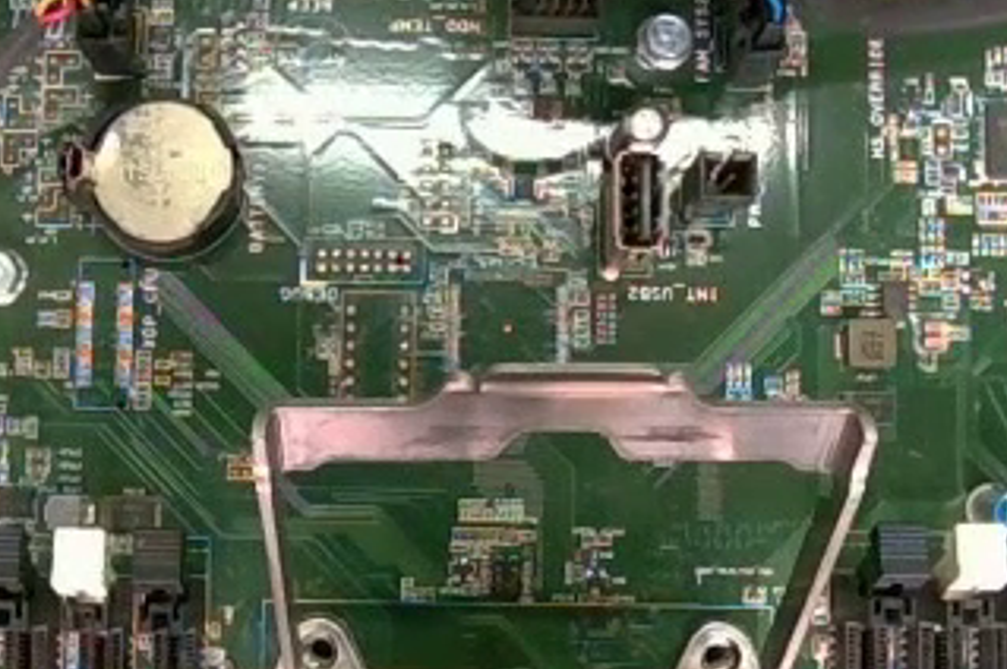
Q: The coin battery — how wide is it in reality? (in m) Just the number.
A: 0.022
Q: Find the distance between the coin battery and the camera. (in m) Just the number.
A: 0.172
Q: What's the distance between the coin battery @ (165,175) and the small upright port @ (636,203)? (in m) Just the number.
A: 0.064
